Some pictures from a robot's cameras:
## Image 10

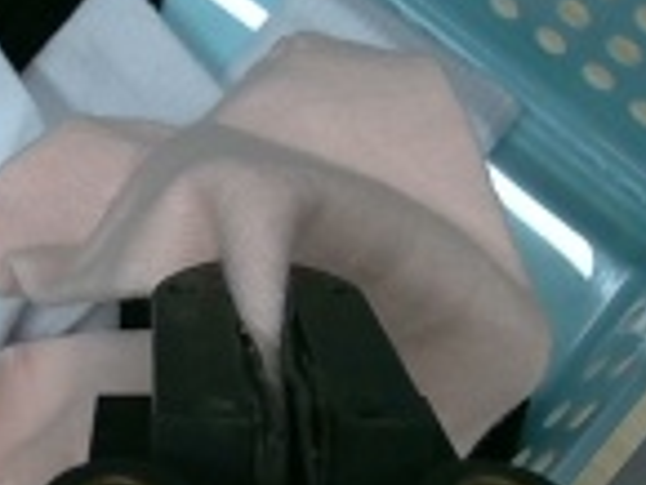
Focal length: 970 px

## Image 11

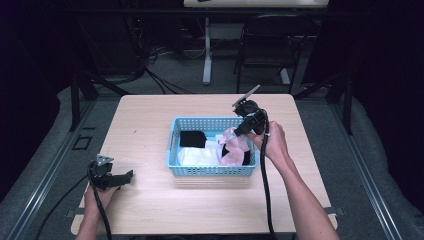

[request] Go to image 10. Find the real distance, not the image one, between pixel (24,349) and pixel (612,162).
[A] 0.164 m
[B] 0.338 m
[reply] A
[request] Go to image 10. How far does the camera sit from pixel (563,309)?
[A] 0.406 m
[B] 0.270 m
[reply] B
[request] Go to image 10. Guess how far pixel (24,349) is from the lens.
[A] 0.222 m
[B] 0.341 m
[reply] A
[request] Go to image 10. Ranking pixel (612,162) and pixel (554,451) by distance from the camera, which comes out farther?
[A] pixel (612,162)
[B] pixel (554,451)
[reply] A
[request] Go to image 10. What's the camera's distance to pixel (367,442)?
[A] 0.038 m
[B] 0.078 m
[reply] B
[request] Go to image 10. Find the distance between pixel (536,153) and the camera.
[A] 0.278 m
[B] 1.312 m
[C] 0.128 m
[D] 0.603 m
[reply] A
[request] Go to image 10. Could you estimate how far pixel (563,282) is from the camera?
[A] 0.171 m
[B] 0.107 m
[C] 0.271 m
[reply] C
